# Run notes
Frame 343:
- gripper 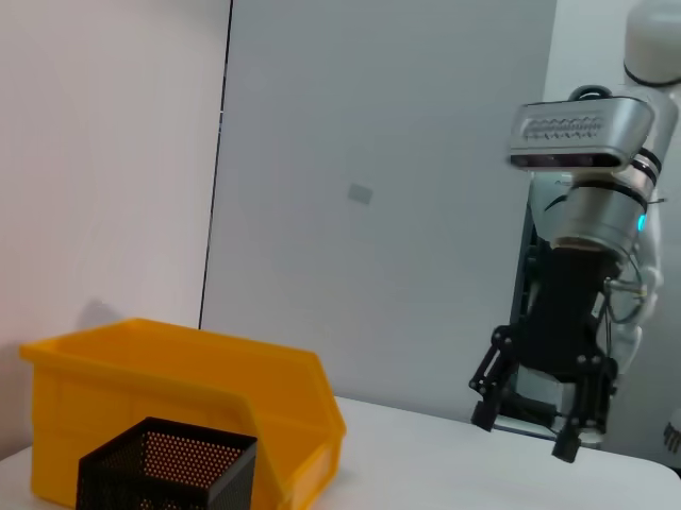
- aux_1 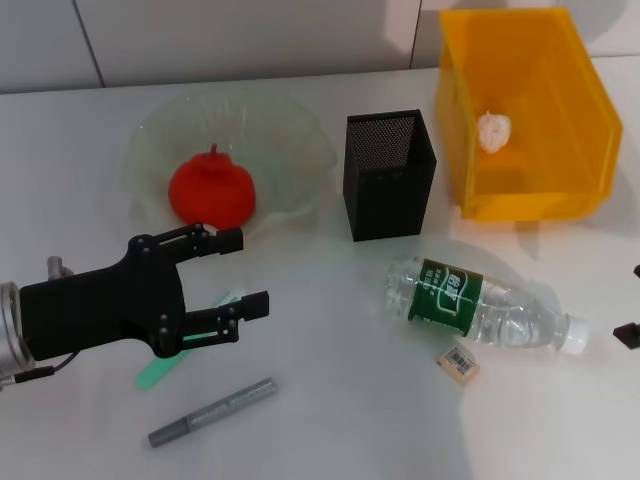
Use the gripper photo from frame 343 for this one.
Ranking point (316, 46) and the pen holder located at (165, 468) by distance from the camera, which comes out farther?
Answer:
I think point (316, 46).
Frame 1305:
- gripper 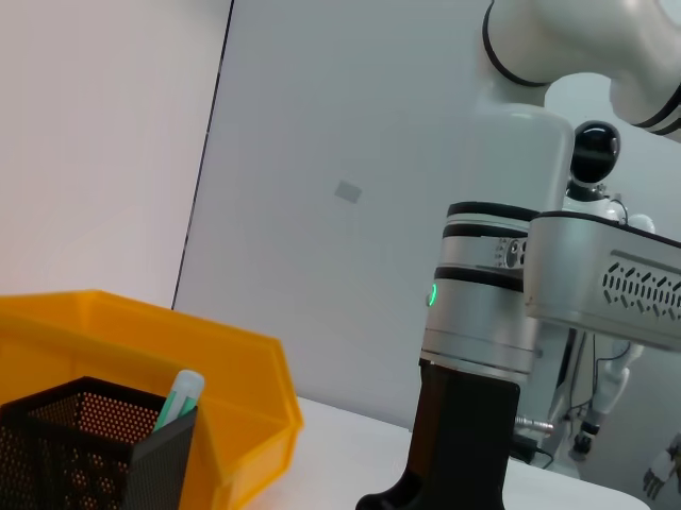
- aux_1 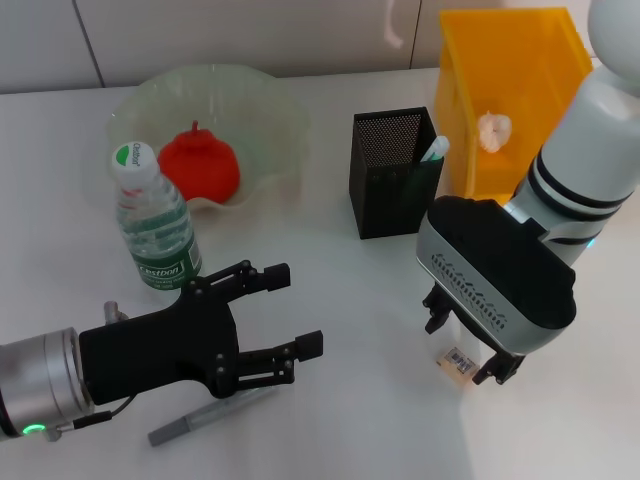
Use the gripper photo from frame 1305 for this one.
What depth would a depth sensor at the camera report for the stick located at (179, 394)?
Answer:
Approximately 13.7 inches.
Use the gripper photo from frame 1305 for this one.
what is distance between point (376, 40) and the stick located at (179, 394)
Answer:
roughly 22.7 inches
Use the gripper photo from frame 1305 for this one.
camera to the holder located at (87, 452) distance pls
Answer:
11.5 inches from the camera.
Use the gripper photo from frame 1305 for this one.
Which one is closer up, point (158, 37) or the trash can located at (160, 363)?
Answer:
It looks like the trash can located at (160, 363) is nearer.
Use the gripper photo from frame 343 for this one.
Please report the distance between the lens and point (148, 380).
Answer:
Close to 17.4 inches.
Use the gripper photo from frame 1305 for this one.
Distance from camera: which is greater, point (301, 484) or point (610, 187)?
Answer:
Point (610, 187), it's more distant.
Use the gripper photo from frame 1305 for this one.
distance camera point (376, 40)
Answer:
It's 31.3 inches away.
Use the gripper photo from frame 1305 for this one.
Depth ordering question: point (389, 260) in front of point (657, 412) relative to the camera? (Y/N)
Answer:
Y
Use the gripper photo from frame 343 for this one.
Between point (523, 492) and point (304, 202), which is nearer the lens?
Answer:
That would be point (523, 492).
